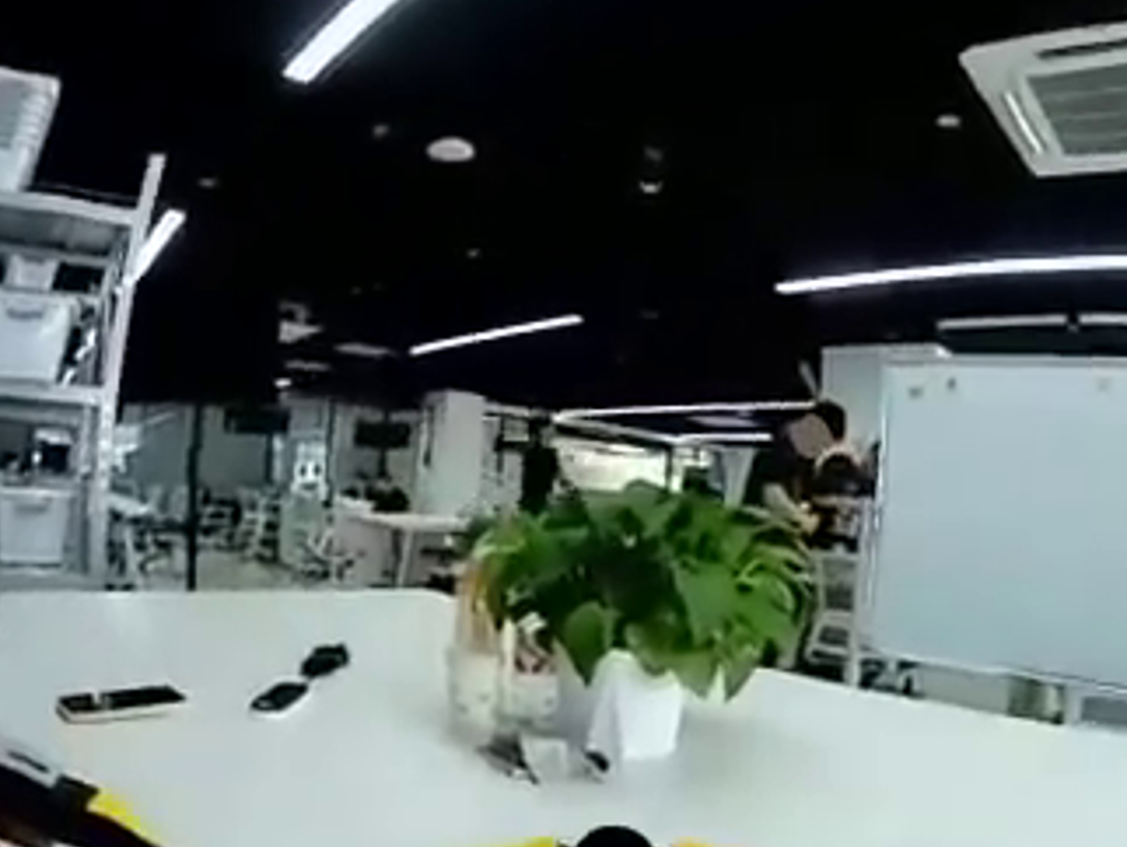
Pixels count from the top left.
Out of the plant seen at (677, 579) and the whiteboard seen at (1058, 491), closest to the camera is the plant.
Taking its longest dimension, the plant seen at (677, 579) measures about 14.9 inches.
